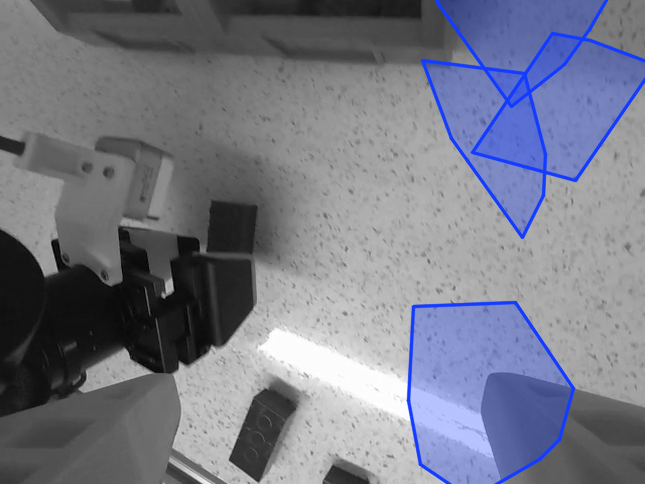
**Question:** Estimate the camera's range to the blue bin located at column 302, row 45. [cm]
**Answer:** 25.0

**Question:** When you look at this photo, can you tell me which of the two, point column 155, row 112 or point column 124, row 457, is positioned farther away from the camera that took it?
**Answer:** point column 155, row 112

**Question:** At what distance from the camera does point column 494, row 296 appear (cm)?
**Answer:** 25.6

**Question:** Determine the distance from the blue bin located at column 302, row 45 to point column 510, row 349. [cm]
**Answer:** 23.6

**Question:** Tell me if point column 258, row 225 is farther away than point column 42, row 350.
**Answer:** yep

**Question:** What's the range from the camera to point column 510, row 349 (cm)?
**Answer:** 25.4

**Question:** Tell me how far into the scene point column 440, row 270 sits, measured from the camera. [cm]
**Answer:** 26.7

